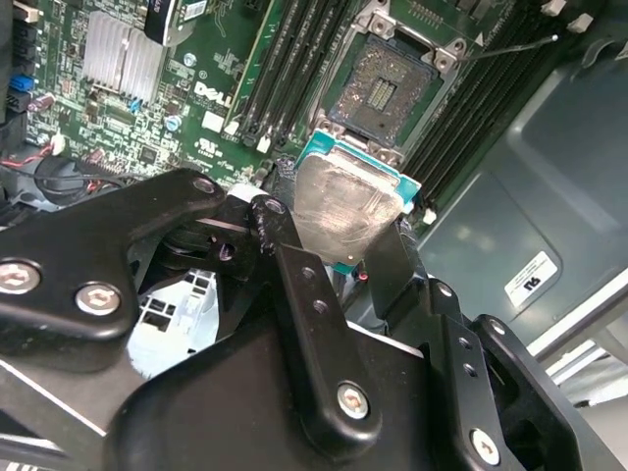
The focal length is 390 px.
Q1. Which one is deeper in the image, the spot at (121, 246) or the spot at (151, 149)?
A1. It would be the spot at (151, 149).

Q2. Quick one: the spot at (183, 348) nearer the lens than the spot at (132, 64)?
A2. no

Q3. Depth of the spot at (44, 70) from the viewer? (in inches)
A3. Close to 10.0 inches.

